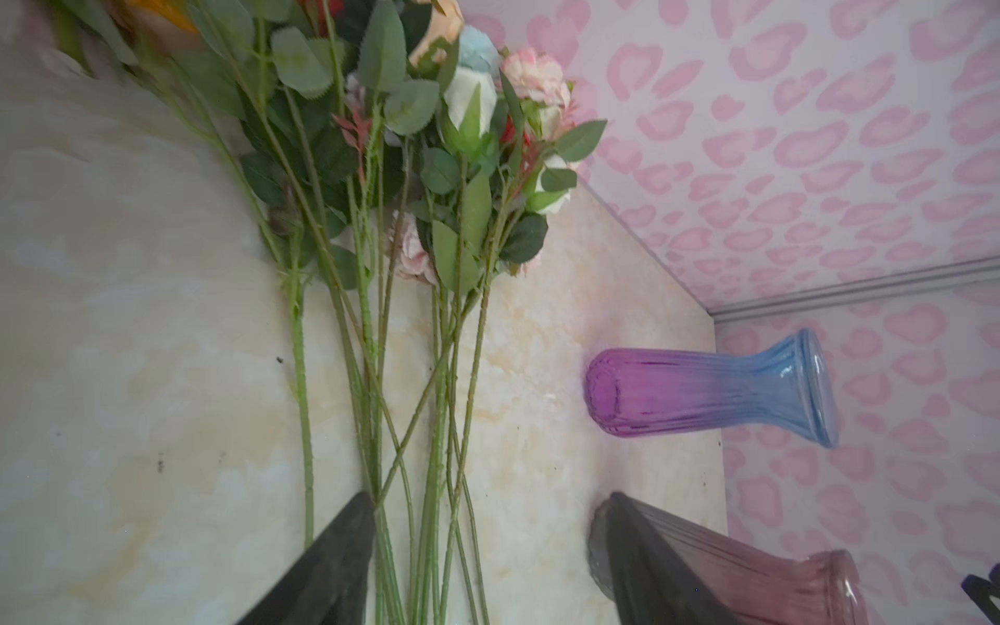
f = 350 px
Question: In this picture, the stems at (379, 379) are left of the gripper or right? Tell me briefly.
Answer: Left for the stems at (379, 379).

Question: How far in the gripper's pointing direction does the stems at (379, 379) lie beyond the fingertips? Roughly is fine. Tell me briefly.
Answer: Around 0.15 m forward.

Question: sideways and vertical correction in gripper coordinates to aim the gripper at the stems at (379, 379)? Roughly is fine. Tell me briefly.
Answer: It's 0.08 m left and 0.07 m down.

